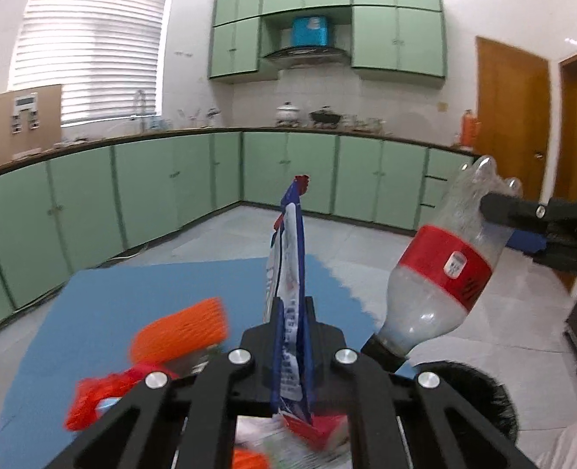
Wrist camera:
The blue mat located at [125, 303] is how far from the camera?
approx. 0.38 metres
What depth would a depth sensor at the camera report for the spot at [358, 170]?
approx. 2.07 metres
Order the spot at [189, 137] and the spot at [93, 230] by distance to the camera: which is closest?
the spot at [93, 230]
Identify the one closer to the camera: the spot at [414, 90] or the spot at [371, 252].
the spot at [371, 252]
